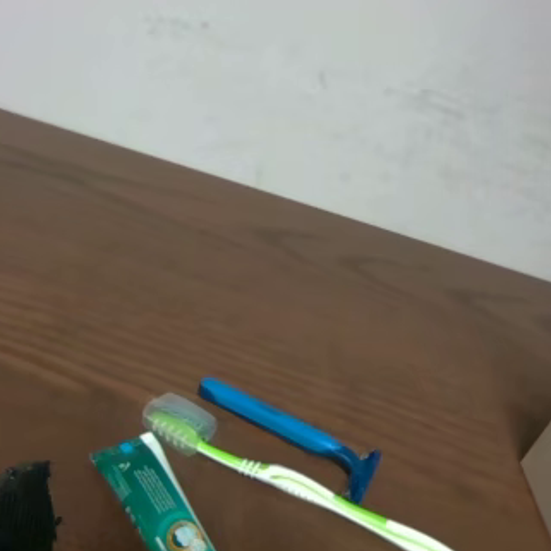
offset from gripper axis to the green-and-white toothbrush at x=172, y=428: left: 7.1cm / down: 12.3cm
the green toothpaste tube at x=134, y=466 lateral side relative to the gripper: left
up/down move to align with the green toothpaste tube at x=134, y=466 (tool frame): down: 12.5cm
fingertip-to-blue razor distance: 24.1cm
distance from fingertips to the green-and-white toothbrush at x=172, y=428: 21.5cm
